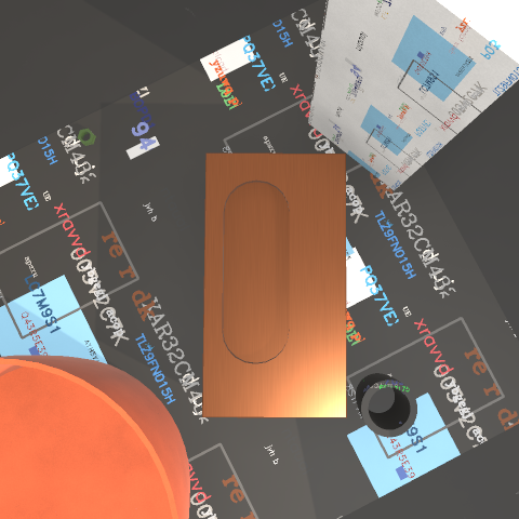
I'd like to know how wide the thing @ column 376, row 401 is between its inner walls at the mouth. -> 2.5 cm
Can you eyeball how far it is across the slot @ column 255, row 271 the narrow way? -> 3.9 cm
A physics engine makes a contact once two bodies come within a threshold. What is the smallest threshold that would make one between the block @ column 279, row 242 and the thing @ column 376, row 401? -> 0.9 cm
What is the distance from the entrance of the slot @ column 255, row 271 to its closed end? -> 0.5 cm
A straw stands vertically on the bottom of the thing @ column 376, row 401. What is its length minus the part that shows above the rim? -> 3.3 cm
